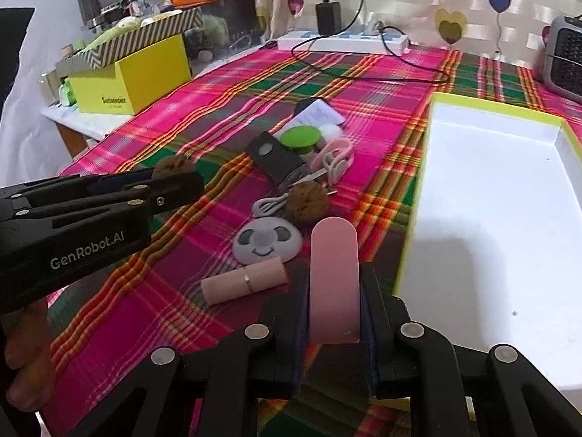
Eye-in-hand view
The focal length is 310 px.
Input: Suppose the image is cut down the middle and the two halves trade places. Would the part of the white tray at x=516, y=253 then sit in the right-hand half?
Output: no
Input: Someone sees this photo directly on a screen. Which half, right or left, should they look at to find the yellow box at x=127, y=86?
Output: left
